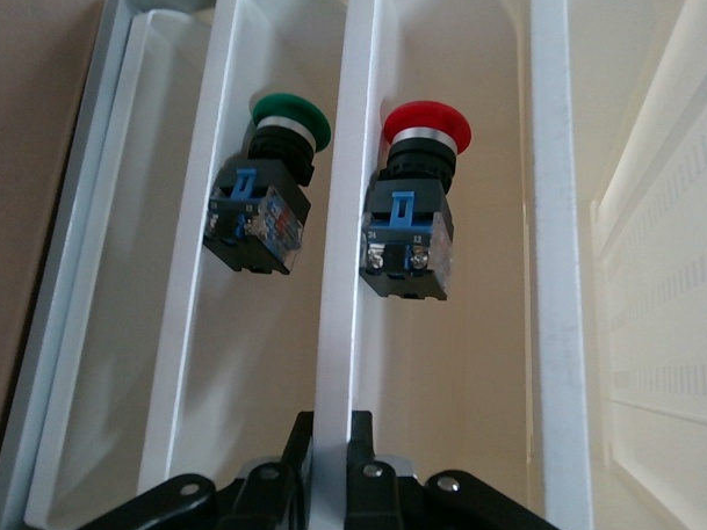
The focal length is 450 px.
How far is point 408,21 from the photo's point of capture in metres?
0.218

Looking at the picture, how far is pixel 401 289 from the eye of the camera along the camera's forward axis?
0.551ft

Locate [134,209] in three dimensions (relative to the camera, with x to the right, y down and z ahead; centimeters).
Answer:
(-10.8, -2.8, 22.4)

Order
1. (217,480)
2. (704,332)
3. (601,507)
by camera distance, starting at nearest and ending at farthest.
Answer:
(217,480) → (704,332) → (601,507)

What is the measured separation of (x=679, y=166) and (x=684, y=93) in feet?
0.133

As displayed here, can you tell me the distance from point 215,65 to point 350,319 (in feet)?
0.407

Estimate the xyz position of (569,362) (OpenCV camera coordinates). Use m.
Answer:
(0.062, 0.028, 0.126)

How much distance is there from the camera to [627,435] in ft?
1.140

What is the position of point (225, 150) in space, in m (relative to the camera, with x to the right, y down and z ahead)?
(-0.053, -0.048, 0.189)

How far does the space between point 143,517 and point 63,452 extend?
0.130 metres

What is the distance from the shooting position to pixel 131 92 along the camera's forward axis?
0.228m

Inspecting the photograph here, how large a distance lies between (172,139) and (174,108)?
18 millimetres

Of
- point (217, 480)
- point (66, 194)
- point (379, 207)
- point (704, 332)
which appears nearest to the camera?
point (379, 207)

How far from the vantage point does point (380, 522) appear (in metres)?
0.089

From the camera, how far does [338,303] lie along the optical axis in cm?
14.7

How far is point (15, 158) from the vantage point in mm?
200

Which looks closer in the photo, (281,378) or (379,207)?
(379,207)

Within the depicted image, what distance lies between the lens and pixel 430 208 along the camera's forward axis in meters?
0.160

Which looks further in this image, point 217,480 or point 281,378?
point 281,378

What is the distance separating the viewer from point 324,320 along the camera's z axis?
0.146 meters

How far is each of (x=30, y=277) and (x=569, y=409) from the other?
226 millimetres

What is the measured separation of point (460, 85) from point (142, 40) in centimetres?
17.2

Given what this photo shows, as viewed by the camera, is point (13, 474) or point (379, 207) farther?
point (13, 474)
